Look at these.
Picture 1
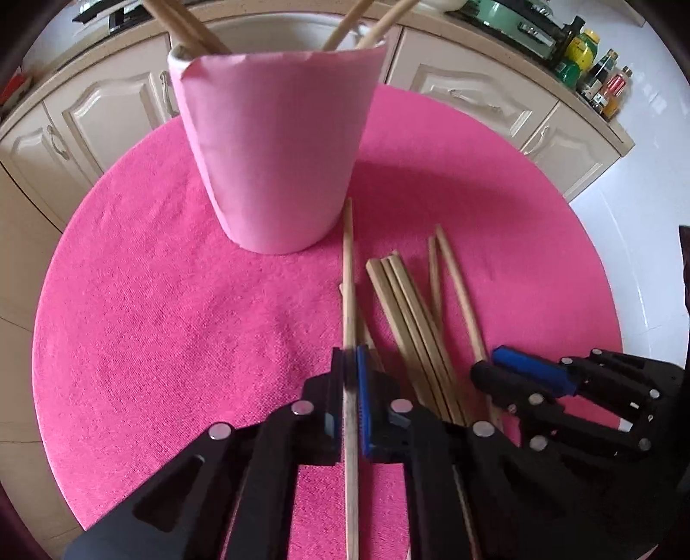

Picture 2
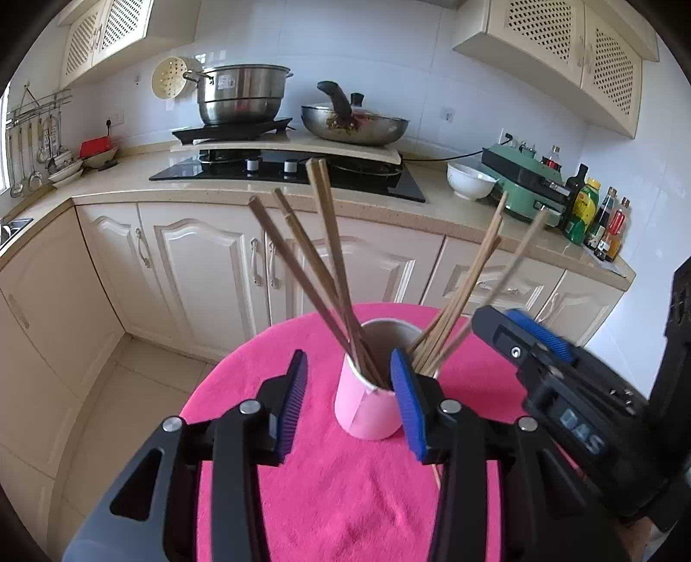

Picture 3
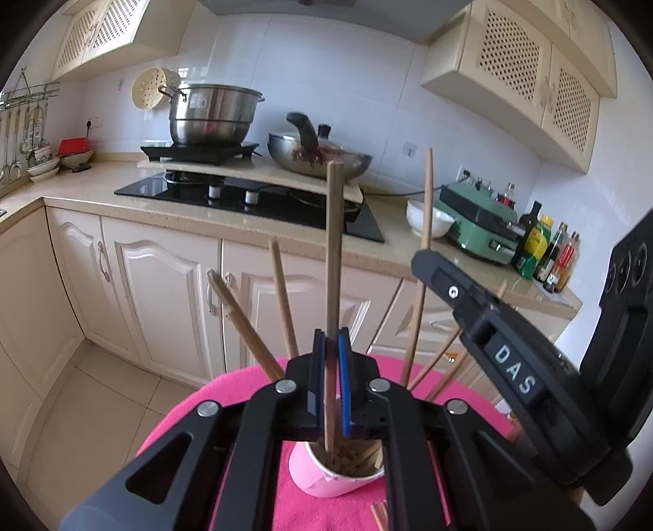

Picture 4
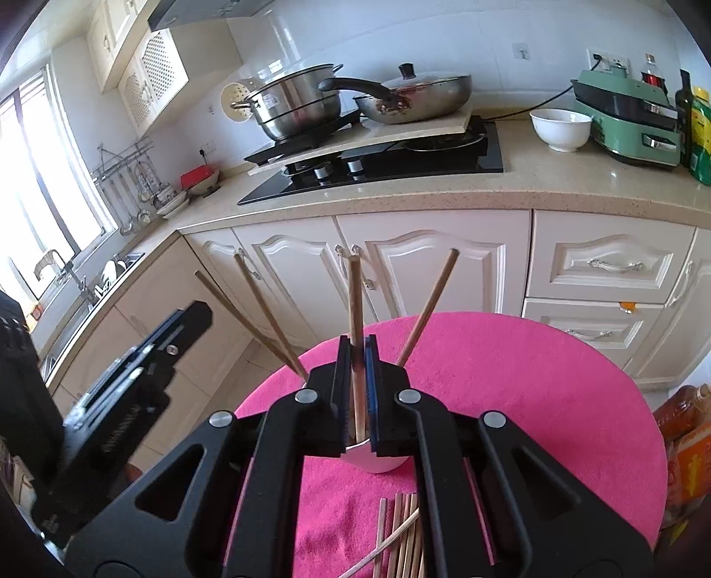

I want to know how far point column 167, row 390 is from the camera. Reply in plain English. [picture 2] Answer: I'd say 85.9 centimeters.
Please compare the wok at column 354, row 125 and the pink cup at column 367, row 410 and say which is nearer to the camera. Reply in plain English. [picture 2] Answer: Closer: the pink cup
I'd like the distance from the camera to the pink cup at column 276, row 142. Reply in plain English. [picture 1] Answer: The camera is 7.3 centimeters from the pink cup at column 276, row 142.
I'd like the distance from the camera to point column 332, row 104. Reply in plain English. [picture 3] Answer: Roughly 81.6 centimeters from the viewpoint.
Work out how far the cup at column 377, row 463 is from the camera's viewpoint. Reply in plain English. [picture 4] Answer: The cup at column 377, row 463 sits about 19.6 centimeters away.
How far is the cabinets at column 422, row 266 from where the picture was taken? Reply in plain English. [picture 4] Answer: 59.1 centimeters or so.
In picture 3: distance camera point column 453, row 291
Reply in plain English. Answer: The depth is 11.6 centimeters.
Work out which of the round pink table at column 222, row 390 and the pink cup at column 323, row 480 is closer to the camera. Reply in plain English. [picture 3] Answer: That would be the pink cup.
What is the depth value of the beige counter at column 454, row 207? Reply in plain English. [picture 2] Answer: Roughly 59.7 centimeters from the viewpoint.
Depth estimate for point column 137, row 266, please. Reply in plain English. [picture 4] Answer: 81.5 centimeters or so.
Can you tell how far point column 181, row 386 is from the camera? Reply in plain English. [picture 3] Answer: About 84.2 centimeters.
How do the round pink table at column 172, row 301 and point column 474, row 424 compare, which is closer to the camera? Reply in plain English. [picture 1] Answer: Point column 474, row 424 sits closer.
